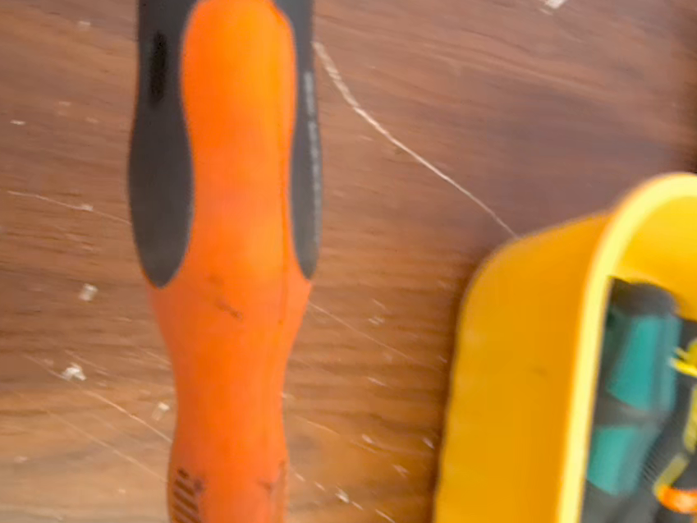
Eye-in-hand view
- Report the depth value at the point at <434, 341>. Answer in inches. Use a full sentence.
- Relative to the camera, the point at <434, 341> sits at a depth of 9.2 inches.
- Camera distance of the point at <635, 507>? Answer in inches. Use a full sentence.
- From where the picture was taken, the point at <635, 507> is about 9.5 inches away.
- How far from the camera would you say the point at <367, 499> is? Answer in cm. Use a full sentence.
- Seen from the camera, the point at <367, 499> lies at a depth of 21.1 centimeters.
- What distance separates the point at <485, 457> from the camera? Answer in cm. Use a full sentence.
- From the viewpoint of this photo, the point at <485, 457> is 20.5 centimeters away.
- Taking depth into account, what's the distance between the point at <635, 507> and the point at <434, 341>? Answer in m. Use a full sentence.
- A string stretched from the point at <635, 507> to the point at <434, 341> would measure 0.098 meters.
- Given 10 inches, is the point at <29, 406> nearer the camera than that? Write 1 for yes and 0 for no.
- 1
